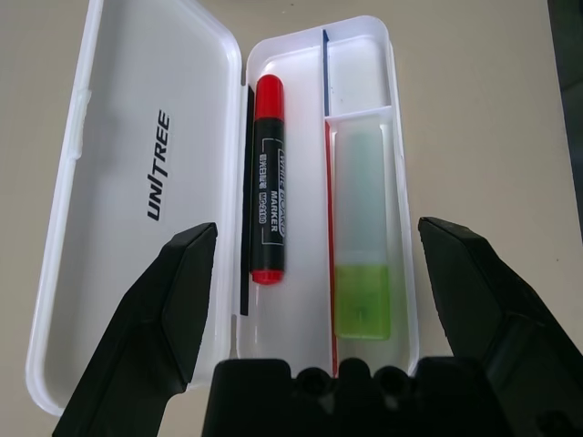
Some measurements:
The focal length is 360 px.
1. Check whether the distance from the camera to the point at <88, 18> is below 3.8 inches. Answer in JSON.
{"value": false}
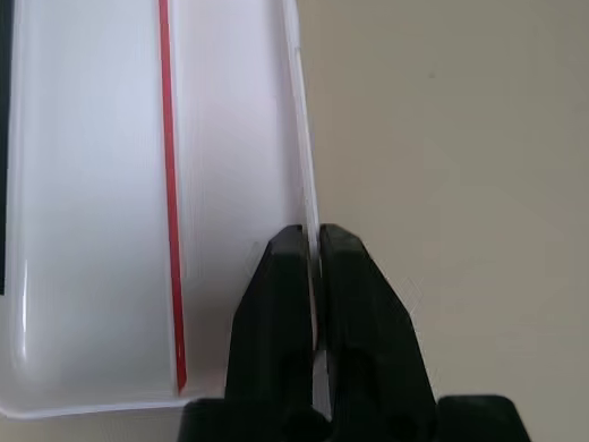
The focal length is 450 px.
2. Check whether the distance from the camera to the point at <208, 39> is below 2 inches. Answer in JSON.
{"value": false}
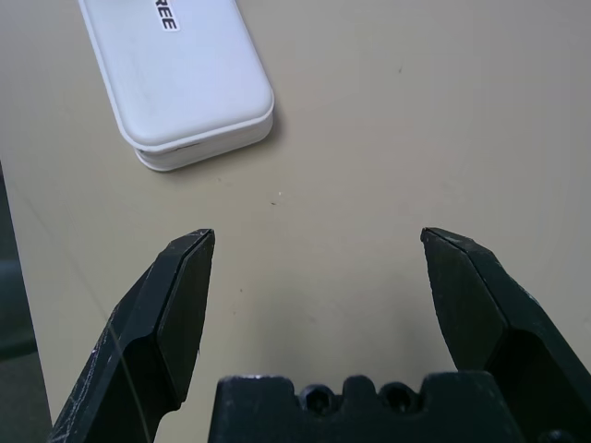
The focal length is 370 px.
3. Check whether the distance from the camera to the point at <542, 82> is below 22 inches. Answer in JSON.
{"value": true}
